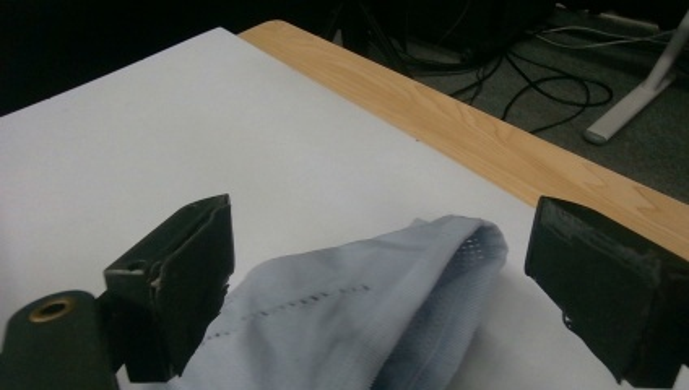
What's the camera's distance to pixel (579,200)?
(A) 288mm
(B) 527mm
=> (A) 288mm
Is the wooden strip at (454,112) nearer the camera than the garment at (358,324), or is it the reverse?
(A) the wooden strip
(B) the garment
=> (B) the garment
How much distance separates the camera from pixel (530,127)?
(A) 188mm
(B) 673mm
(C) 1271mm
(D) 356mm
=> (C) 1271mm
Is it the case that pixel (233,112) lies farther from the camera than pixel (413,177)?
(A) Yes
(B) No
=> (A) Yes
